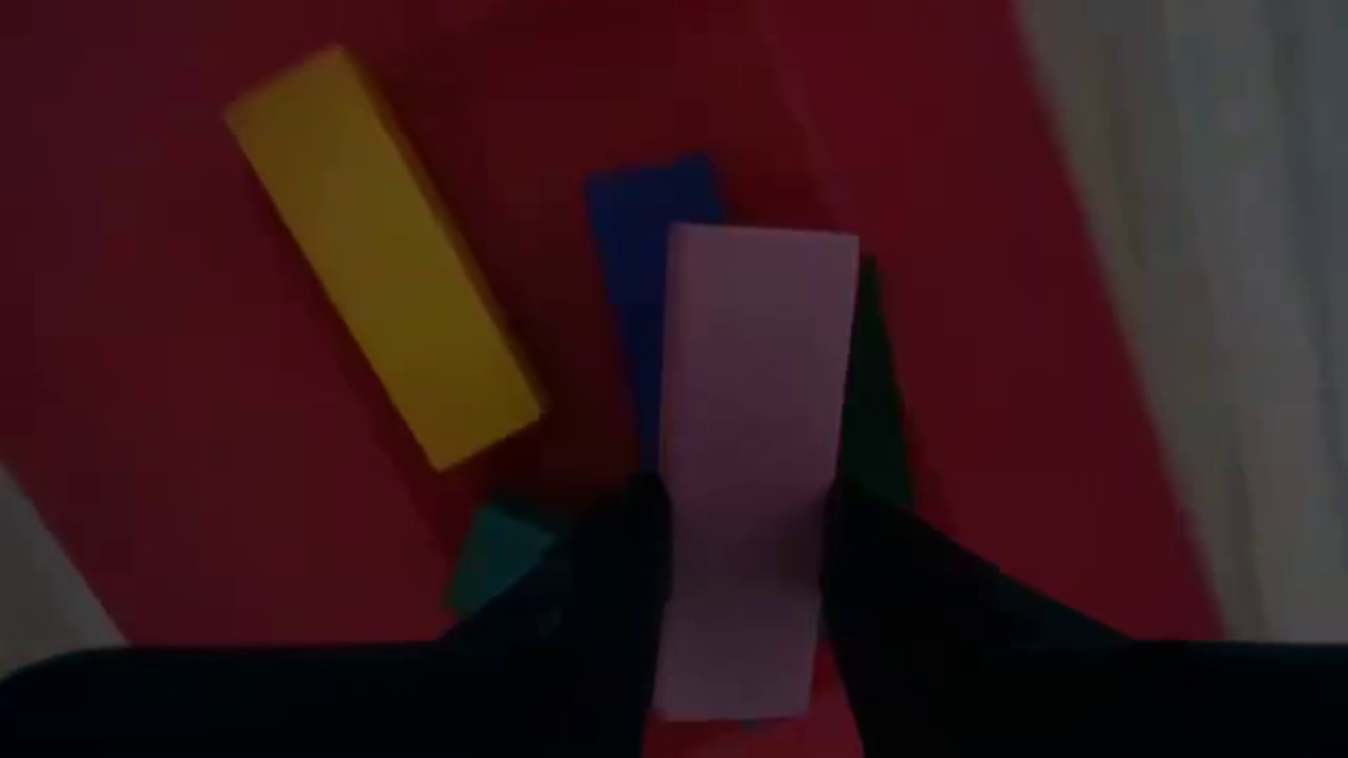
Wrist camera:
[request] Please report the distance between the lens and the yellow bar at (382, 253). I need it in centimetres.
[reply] Approximately 12.5cm
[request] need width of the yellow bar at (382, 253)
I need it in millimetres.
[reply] Approximately 26mm
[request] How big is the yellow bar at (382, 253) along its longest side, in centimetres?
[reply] Approximately 7.5cm
